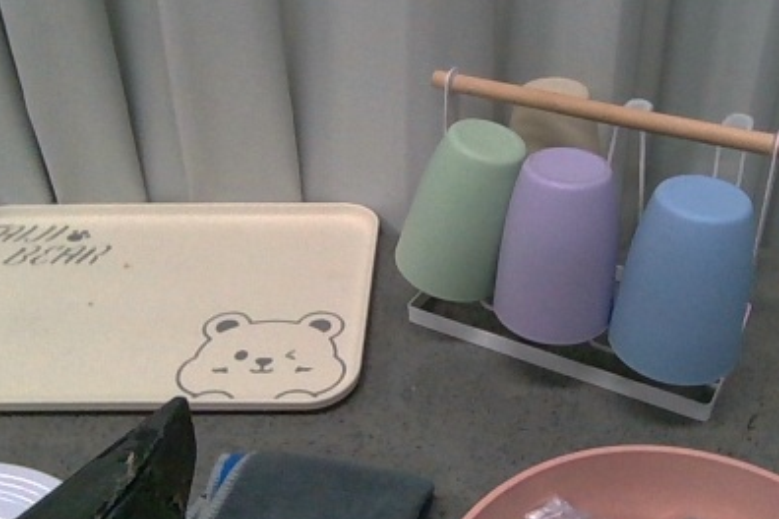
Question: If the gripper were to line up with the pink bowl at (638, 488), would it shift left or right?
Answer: right

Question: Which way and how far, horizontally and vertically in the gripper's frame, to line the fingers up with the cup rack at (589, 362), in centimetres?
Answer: right 9.3; down 26.1

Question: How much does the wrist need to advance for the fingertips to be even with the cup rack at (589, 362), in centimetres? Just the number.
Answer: 33.7

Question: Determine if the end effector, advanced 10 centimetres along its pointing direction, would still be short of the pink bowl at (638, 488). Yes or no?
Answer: yes

